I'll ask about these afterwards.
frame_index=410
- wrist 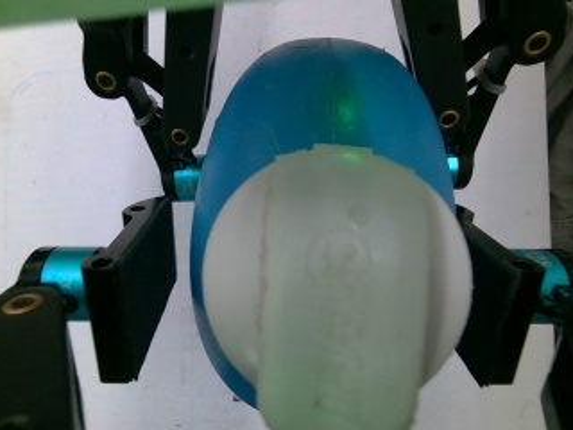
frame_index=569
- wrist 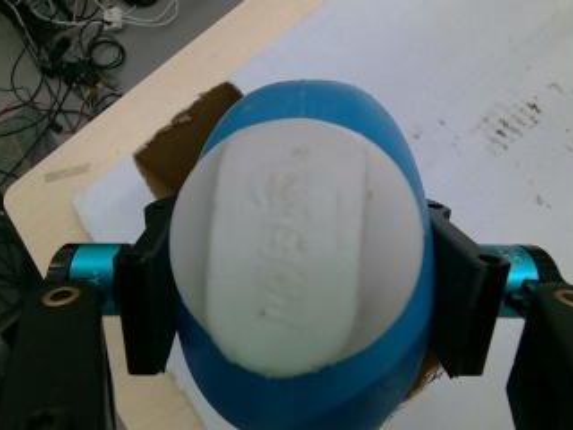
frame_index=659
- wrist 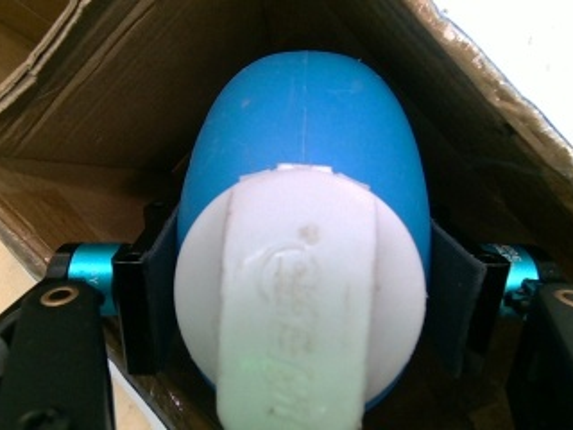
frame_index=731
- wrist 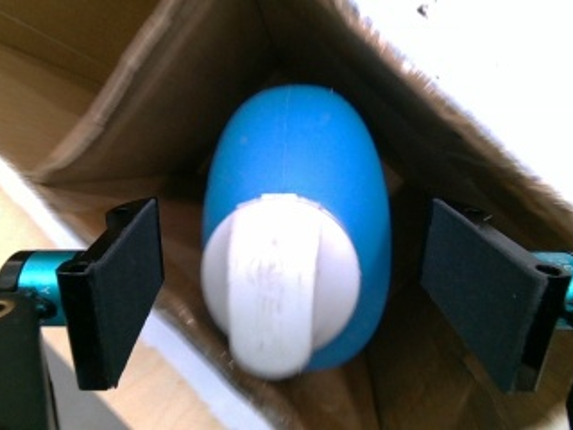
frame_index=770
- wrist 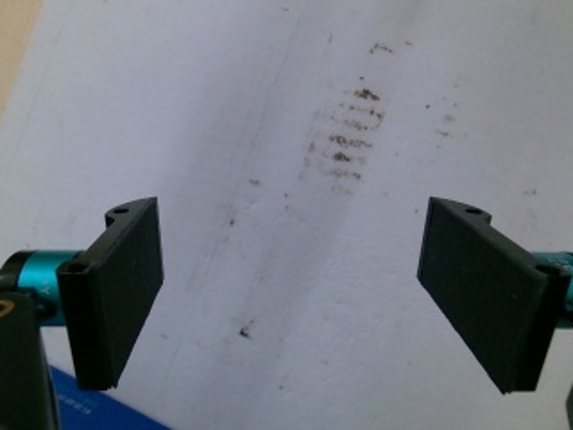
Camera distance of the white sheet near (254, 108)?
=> About 27.0 cm
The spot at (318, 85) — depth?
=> About 26.7 cm
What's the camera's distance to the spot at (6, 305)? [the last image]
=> About 6.4 cm
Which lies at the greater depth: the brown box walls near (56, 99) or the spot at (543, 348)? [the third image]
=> The brown box walls near (56, 99)
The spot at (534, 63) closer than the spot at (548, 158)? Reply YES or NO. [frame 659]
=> NO
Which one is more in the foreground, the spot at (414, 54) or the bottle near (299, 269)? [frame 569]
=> The bottle near (299, 269)
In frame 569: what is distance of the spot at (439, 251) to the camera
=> About 9.3 cm
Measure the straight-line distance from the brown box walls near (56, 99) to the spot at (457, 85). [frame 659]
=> About 9.1 cm
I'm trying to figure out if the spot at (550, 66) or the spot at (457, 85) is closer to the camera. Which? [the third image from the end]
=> The spot at (457, 85)
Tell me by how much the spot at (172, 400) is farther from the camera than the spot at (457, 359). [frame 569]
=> About 31.1 cm
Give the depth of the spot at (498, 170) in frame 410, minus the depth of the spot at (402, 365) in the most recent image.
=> 8.5 cm
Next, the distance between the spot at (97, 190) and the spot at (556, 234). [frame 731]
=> About 14.1 cm
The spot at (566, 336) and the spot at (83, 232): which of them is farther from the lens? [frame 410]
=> The spot at (83, 232)
